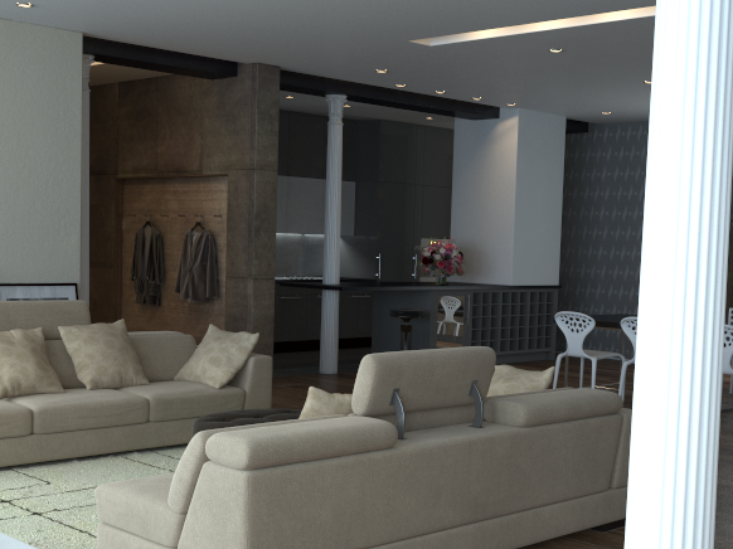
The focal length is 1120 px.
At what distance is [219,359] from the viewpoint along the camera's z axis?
25.0 feet

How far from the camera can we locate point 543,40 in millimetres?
8765

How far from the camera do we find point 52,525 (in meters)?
5.22

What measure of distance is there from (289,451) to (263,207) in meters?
6.64

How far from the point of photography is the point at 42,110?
29.1 feet

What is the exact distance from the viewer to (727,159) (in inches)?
86.5

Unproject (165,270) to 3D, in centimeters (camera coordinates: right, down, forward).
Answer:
(-207, -4, 1159)

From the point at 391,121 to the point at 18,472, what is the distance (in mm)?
9286

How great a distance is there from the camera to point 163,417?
7.12 meters

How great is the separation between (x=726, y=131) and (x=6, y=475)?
5128 mm

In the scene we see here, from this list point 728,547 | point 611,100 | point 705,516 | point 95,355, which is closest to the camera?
point 705,516

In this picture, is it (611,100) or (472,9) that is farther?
(611,100)

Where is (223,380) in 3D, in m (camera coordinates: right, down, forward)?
(-0.96, 0.72, 7.50)

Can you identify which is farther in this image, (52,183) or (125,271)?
(125,271)

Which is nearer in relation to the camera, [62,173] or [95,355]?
[95,355]

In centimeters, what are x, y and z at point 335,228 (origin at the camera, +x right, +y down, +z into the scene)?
(-32, -47, 1167)

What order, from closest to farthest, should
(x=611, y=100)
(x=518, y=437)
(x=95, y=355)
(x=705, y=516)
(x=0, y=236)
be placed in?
1. (x=705, y=516)
2. (x=518, y=437)
3. (x=95, y=355)
4. (x=0, y=236)
5. (x=611, y=100)

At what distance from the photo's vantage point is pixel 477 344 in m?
12.9

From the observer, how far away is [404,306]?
12.5 meters

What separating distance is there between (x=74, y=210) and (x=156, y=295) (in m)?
2.63

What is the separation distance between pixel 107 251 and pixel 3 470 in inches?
235

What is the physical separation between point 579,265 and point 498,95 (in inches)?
136

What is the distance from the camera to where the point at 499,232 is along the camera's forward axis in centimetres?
1324
